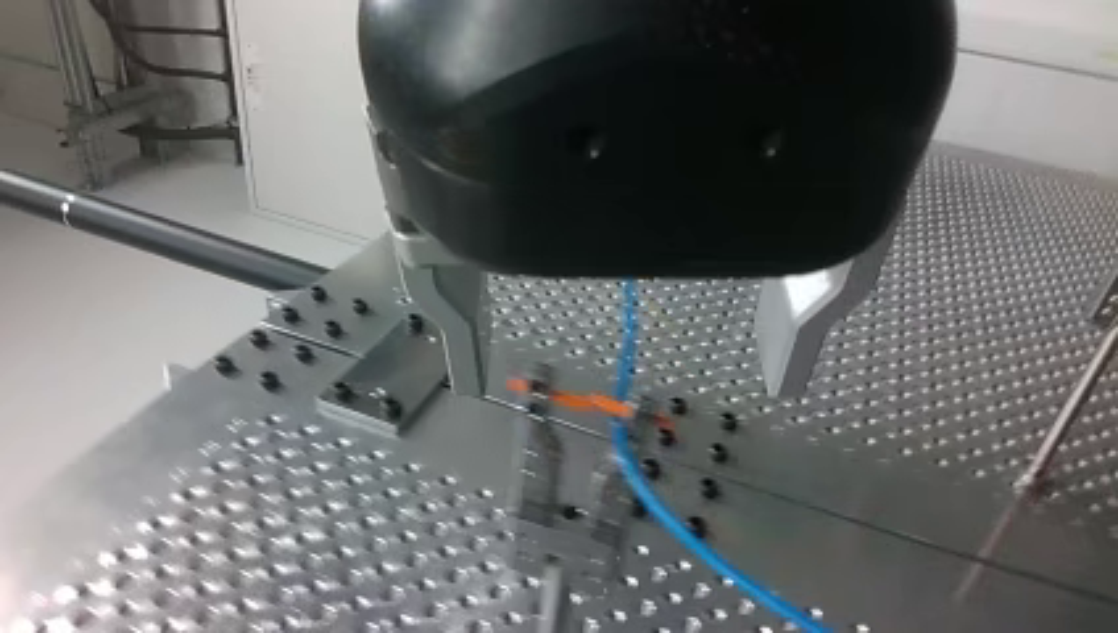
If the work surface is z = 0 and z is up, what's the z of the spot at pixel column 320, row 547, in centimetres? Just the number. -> 0
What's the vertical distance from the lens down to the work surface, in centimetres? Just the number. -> 28
